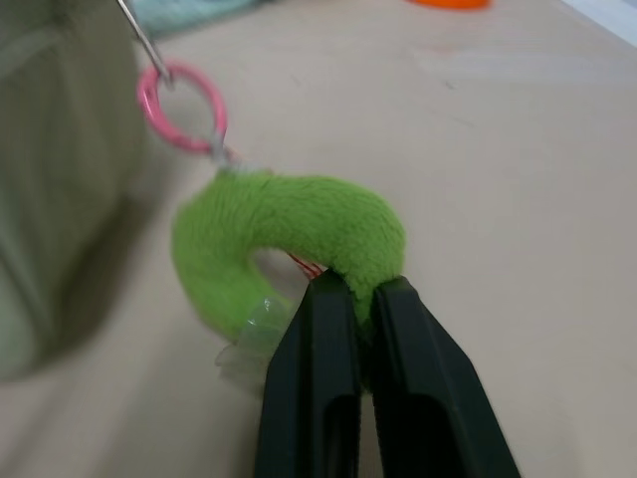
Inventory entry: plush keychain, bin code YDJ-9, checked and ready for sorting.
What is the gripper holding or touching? A green fuzzy plush item
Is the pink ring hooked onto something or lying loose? Hooked onto a metal hook
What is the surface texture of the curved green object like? It looks soft and fuzzy, like short plush fabric.
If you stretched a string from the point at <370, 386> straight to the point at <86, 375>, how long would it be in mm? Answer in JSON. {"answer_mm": 86}
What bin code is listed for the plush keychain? YDJ-9
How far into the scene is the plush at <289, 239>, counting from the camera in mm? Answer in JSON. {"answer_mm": 91}
